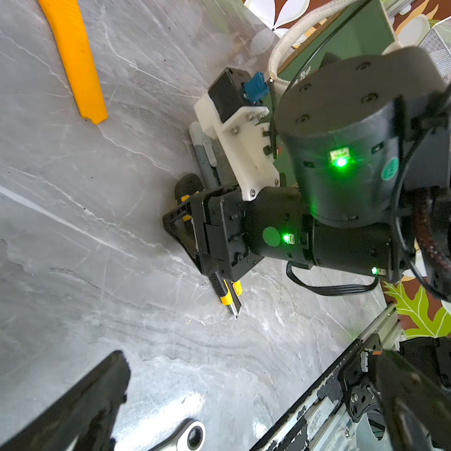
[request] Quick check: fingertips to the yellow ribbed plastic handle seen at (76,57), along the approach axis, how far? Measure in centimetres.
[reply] 20.9
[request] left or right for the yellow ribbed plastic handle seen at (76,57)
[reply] left
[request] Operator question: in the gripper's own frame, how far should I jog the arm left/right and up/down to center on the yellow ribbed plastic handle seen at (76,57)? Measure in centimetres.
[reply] left 16.1; up 11.1
